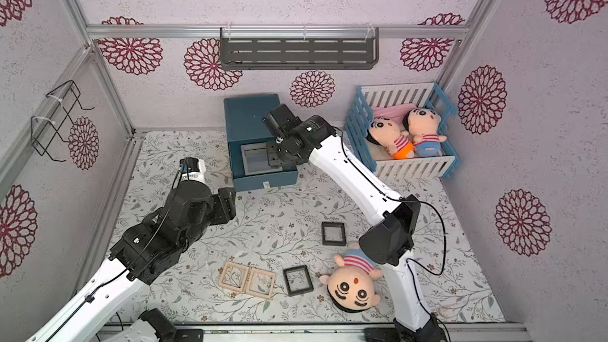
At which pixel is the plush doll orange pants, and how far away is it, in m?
(384, 133), 1.051 m
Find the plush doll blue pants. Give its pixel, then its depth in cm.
(422, 123), 103.9 cm
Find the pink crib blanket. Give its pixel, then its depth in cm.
(399, 111), 115.4 cm
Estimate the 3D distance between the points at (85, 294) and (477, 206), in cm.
106.6
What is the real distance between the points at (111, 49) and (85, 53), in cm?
9.0
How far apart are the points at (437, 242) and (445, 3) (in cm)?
72.5
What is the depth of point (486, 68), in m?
0.916
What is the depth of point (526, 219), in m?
0.782
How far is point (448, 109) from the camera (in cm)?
103.4
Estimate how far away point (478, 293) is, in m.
0.842
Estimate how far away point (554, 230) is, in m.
0.710
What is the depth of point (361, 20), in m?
0.948
